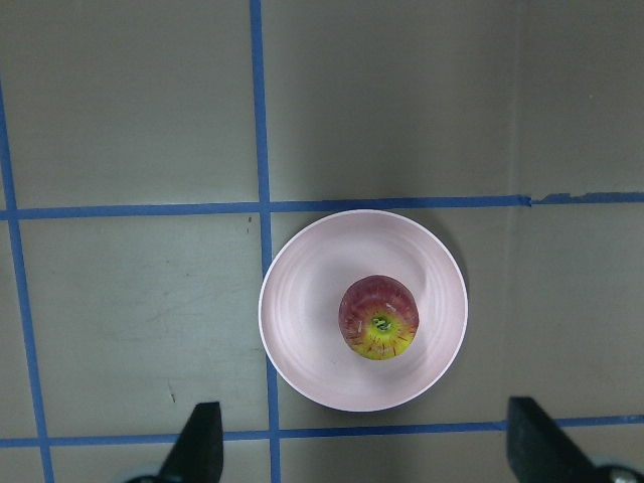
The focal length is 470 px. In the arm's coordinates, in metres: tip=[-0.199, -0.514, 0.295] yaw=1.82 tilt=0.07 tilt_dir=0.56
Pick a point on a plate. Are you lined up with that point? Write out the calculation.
Plate: at (345, 247)
Where the gripper would land: (331, 250)
Offset right in the picture: about 0.014 m
Offset up in the picture: about 0.003 m
Picture right, in the arm's axes = (cos(yaw), sin(yaw)) = (cos(1.82), sin(1.82)) = (-0.247, 0.969)
Picture up, in the arm's axes = (-sin(yaw), cos(yaw)) = (-0.969, -0.247)
Move = offset right * picture right + offset up * picture up = 0.014 * (-0.247, 0.969) + 0.003 * (-0.969, -0.247) = (-0.006, 0.013) m
Target = tip + move = (-0.199, -0.514) + (-0.006, 0.013) = (-0.205, -0.501) m
Distance to move = sqrt((-0.006)^2 + 0.013^2) = 0.014 m
Lined up (within 0.02 m)? 0.014 < 0.02, so yes
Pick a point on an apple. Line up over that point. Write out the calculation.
Apple: at (378, 312)
Where the gripper would land: (331, 250)
Offset right in the picture: about 0.039 m
Offset up in the picture: about -0.043 m
Picture right, in the arm's axes = (cos(yaw), sin(yaw)) = (cos(1.82), sin(1.82)) = (-0.247, 0.969)
Picture up, in the arm's axes = (-sin(yaw), cos(yaw)) = (-0.969, -0.247)
Move = offset right * picture right + offset up * picture up = 0.039 * (-0.247, 0.969) + (-0.043) * (-0.969, -0.247) = (0.032, 0.048) m
Target = tip + move = (-0.199, -0.514) + (0.032, 0.048) = (-0.167, -0.466) m
Distance to move = sqrt(0.032^2 + 0.048^2) = 0.058 m
Lined up before the move (within 0.02 m)? 0.058 >= 0.02, so no
